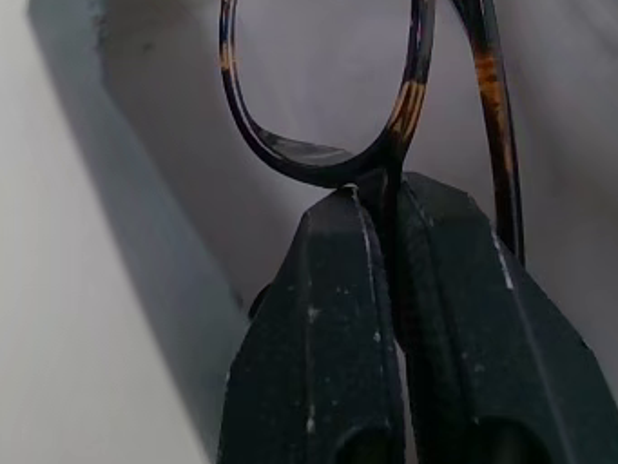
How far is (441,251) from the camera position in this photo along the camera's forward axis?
73mm

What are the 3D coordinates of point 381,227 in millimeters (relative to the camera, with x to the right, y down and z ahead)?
(9, -1, 88)

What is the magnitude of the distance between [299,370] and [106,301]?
0.089 meters

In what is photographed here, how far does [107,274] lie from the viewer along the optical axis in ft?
0.479

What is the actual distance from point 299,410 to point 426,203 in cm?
3.1

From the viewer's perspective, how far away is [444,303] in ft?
0.221

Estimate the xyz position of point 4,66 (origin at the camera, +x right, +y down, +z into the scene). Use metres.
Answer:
(-0.073, -0.040, 0.168)

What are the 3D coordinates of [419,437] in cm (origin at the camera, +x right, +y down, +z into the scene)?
(1.0, 1.9, 6.9)

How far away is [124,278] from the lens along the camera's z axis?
145 millimetres

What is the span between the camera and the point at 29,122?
0.161m

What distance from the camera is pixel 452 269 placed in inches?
2.80

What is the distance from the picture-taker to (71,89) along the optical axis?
161 millimetres

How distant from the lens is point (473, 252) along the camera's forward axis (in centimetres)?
7.3

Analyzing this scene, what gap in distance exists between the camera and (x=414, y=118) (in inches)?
3.71
